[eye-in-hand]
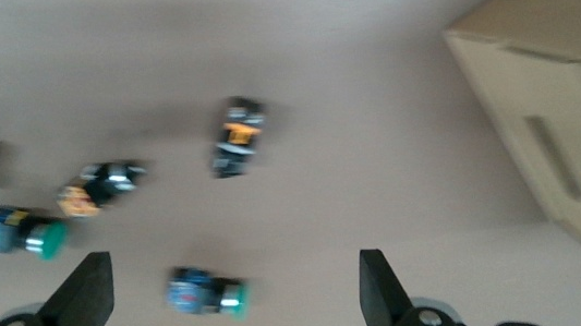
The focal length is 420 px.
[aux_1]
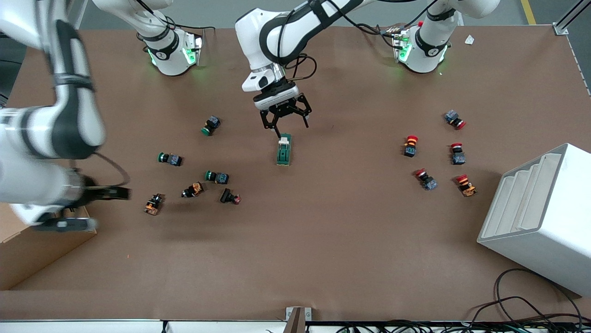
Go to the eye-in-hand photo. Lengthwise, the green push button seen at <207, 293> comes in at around 8 cm.
